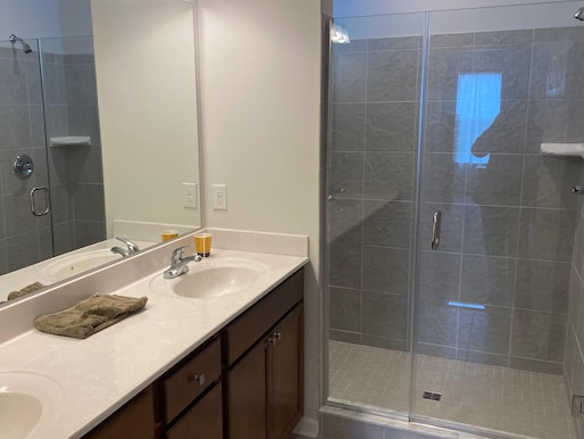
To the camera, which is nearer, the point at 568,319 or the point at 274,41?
the point at 274,41

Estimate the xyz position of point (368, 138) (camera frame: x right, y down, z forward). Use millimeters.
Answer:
(425, -452, 3034)

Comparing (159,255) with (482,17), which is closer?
(159,255)

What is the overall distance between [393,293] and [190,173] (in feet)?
4.48

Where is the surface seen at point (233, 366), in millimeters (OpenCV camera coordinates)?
(-205, 514, 1894)

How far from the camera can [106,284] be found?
2021mm

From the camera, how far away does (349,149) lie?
298cm

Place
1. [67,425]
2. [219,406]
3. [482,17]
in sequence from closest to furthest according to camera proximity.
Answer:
[67,425] < [219,406] < [482,17]

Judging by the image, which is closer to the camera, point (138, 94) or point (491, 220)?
point (138, 94)

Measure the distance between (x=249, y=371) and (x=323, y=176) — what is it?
954 millimetres

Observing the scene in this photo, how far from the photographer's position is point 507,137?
9.56ft

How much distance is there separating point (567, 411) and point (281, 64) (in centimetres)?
213

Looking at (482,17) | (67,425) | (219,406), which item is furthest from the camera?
(482,17)

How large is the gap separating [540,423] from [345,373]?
0.95 metres

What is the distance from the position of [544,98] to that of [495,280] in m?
1.01

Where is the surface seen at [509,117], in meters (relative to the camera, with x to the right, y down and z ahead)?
(1.14, -0.54, 2.89)

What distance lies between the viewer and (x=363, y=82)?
298 cm

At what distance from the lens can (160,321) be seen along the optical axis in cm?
176

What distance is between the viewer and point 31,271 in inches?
68.7

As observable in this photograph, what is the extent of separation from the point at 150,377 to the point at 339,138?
175 cm

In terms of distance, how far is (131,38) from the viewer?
2.25 m

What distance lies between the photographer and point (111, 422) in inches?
49.8

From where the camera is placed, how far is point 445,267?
10.3ft
